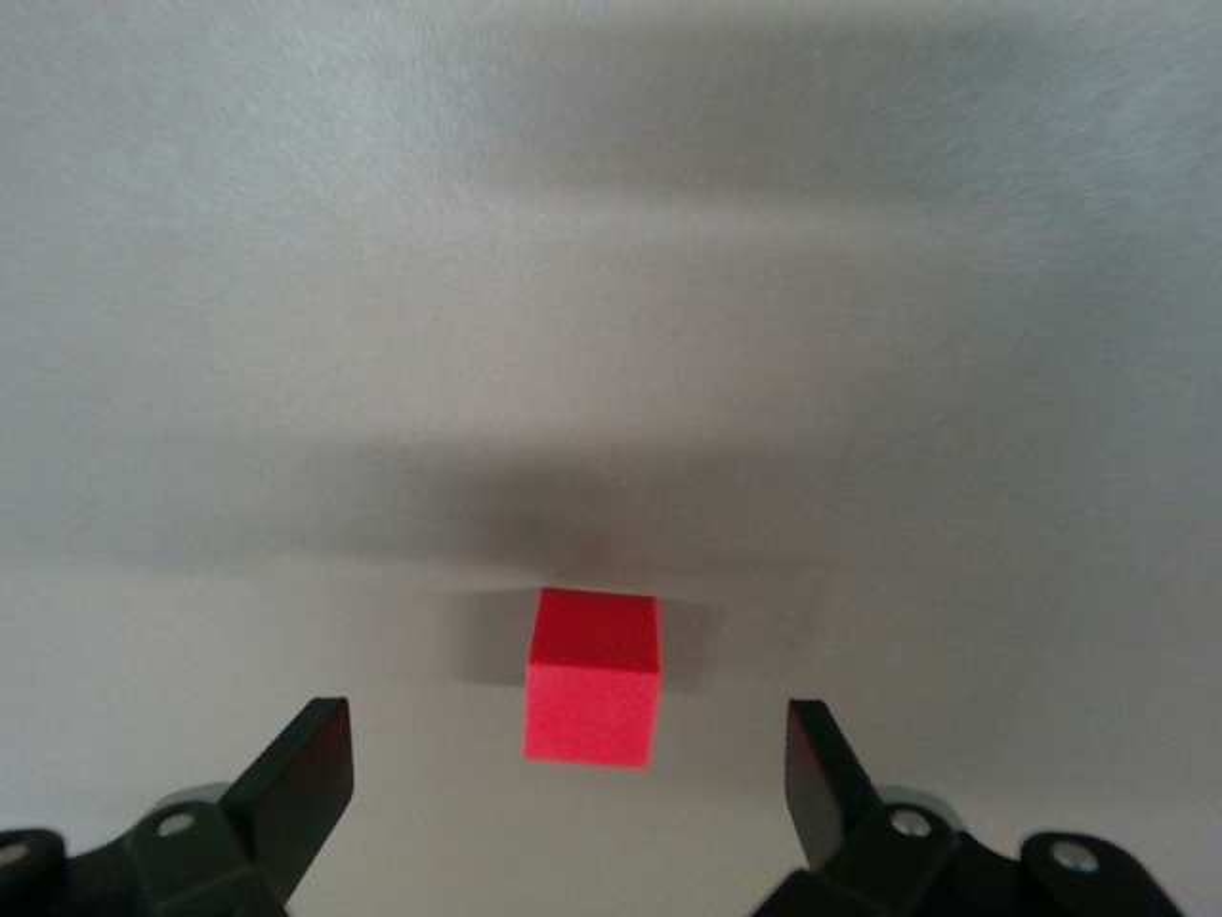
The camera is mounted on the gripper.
Would you say the small red cube at (x=596, y=648) is wider than 2.6 inches?
A. No B. Yes
A. No
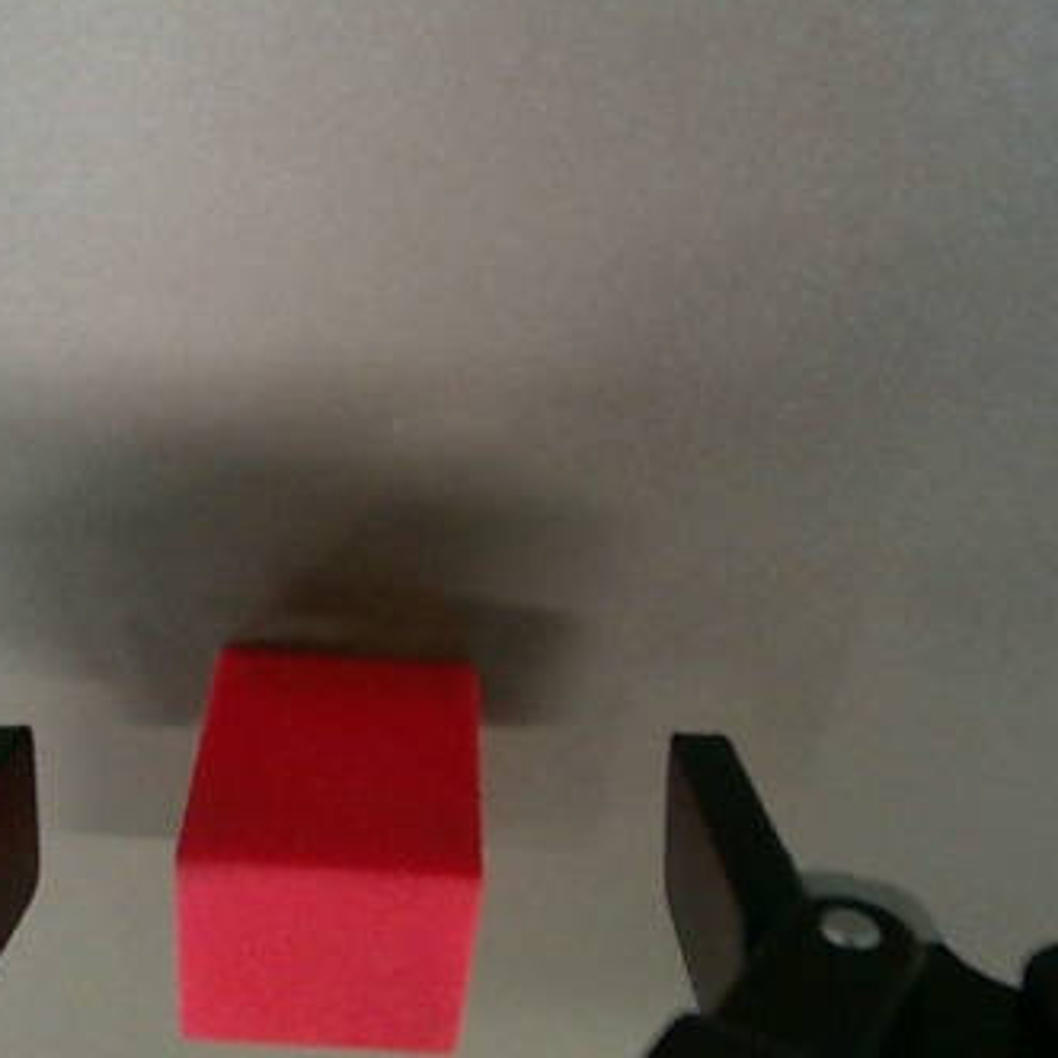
Would you say the red cube at (x=330, y=845) is wider than 3 inches?
A. Yes B. No
B. No
